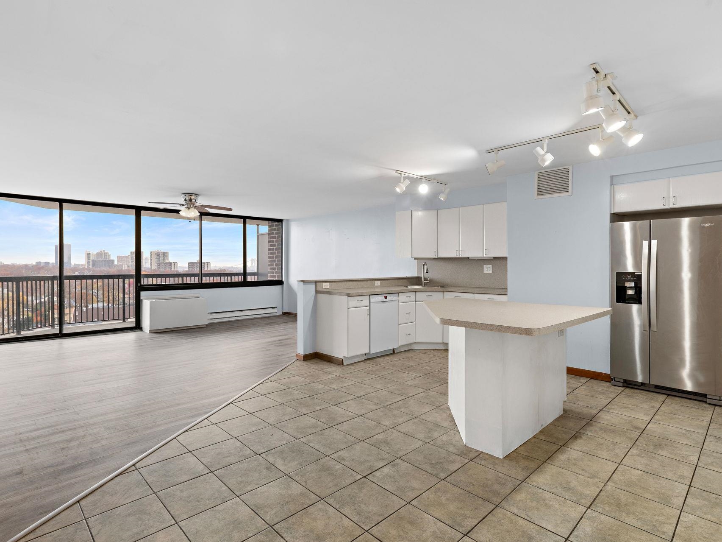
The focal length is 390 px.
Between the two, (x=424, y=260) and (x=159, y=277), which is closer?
(x=424, y=260)

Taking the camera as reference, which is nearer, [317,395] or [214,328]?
[317,395]

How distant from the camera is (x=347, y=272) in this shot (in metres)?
8.15

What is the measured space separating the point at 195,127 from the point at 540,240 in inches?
156

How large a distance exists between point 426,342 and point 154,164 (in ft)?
13.9

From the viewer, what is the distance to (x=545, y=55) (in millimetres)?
2205

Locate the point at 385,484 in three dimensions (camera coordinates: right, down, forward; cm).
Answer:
(13, 119, 220)

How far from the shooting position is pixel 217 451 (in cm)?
251

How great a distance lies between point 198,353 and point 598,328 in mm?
4947

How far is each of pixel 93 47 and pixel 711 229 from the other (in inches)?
191

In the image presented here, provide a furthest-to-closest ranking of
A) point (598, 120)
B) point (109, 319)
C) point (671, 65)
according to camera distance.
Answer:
point (109, 319)
point (598, 120)
point (671, 65)

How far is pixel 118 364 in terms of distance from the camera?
466cm

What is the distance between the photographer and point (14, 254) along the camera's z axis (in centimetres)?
592

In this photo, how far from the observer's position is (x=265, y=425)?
294 cm

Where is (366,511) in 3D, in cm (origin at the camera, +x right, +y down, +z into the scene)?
(2, 119, 195)

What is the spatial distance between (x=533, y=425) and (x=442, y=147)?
8.31 feet

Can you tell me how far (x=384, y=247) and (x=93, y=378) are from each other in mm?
4969

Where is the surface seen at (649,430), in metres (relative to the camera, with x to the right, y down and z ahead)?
(2.13, 1.18, 3.08)

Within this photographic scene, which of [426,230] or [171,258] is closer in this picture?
[426,230]

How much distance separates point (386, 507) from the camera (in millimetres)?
1986

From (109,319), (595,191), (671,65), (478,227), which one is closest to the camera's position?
(671,65)

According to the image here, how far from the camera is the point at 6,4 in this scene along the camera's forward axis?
159cm

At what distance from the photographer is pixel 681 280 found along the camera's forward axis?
3.84 metres
